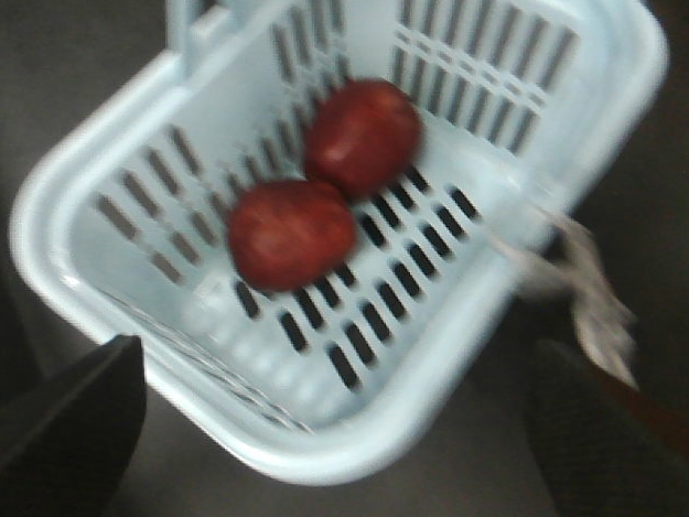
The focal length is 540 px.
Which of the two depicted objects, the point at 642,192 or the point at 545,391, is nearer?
the point at 545,391

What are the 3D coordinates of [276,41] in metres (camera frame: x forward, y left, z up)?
(0.292, 0.036, 0.117)

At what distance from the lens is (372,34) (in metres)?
0.33

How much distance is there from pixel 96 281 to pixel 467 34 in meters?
0.24

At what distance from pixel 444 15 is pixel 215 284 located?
0.22m

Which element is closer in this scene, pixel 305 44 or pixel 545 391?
pixel 545 391

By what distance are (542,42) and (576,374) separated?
24.4 centimetres

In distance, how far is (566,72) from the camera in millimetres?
294

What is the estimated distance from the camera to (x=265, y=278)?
322 millimetres

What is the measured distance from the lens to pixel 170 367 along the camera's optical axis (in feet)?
0.73

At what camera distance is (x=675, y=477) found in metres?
0.07

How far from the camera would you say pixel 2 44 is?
1.538 feet

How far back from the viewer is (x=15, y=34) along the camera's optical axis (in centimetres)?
47.4

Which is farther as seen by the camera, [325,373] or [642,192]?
[642,192]

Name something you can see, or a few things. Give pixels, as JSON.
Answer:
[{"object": "clear plastic scrap", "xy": [580, 281]}]

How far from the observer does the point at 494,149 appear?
14.84 inches

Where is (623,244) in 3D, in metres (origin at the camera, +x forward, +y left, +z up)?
(0.391, -0.198, 0.010)

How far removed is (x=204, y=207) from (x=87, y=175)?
0.283ft
